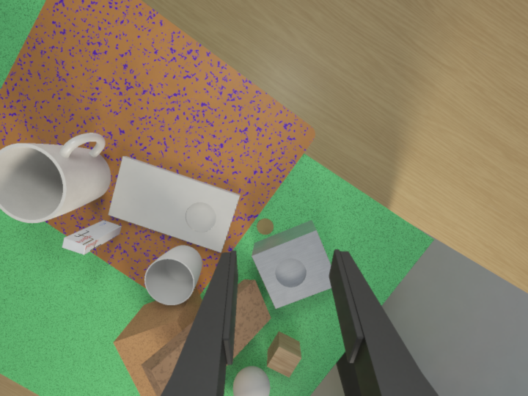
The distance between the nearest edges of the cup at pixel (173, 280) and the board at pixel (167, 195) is 0.3 in.
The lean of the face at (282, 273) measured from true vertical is 90 deg.
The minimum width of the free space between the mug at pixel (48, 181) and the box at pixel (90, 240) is 1.0 in.
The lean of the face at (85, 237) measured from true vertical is 0 deg.
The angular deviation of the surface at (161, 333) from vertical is 90 deg.
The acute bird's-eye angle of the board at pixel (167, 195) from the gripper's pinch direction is 19 deg.
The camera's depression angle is 80 deg.
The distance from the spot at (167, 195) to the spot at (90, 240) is 4.2 in.
